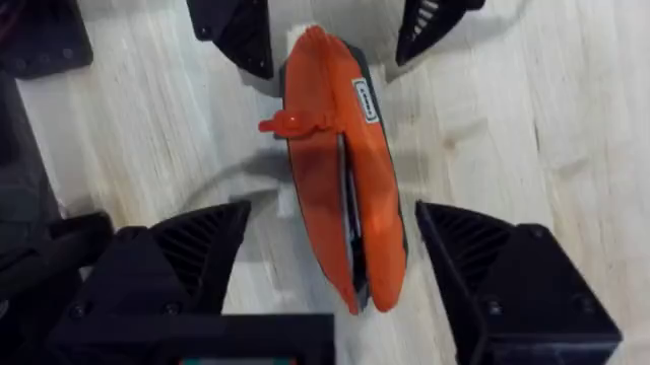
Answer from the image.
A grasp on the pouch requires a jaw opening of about 3.2 in.
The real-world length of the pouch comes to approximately 9.6 in.
